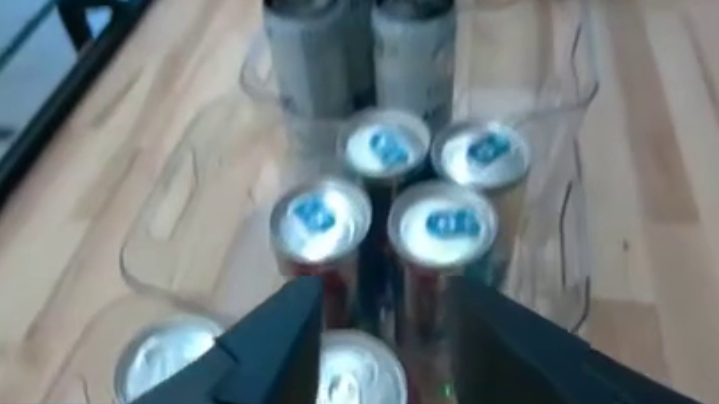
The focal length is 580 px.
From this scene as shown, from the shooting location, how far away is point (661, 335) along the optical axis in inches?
15.06

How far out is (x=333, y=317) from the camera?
0.300m

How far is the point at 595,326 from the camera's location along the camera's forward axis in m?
0.389

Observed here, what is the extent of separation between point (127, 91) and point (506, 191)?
456mm

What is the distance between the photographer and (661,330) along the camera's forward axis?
15.13 inches

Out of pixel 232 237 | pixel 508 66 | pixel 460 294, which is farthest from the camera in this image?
pixel 508 66

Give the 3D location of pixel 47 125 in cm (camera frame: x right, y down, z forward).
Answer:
(-31.1, -7.6, 55.6)

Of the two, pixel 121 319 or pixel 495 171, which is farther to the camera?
pixel 121 319

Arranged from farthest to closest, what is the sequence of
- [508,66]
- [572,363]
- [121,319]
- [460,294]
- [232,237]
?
1. [508,66]
2. [232,237]
3. [121,319]
4. [460,294]
5. [572,363]

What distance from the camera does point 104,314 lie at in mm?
421

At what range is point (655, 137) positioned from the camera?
50.1 centimetres

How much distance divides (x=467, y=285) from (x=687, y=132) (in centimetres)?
48.6

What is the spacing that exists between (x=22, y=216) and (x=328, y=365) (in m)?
0.376

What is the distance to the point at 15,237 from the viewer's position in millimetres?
476

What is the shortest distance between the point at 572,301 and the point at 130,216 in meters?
0.356

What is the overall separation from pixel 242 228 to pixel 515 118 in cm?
26.3

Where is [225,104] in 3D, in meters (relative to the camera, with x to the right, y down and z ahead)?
(-0.136, -0.099, 0.574)

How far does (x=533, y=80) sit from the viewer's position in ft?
1.851

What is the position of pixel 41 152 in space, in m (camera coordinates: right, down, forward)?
(-0.311, -0.049, 0.546)

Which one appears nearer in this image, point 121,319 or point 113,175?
point 121,319

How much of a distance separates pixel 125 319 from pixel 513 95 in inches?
15.48

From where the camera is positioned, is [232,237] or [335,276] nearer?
[335,276]

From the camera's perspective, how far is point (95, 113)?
58.1 centimetres
